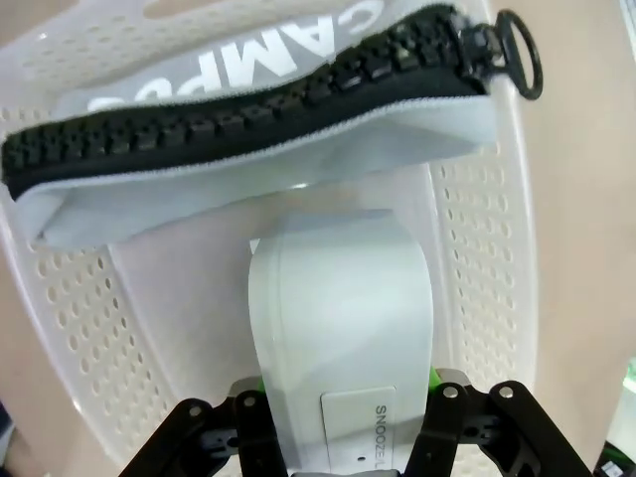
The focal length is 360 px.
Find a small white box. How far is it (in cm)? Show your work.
Position in the image: (343, 298)
Edge pixels: (256, 346), (433, 339)
Size in the image = sqrt((433 - 256)^2 + (346 - 339)^2) = 177 px
True size ≈ 4.6 cm
Distance from the camera = focal length * true size / size in the image = 360 * 4.6 / 177 = 9.4 cm
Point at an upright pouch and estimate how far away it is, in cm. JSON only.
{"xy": [249, 149], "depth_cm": 8.4}
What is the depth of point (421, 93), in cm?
8.4
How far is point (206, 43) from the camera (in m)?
0.13
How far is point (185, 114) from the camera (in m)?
0.08
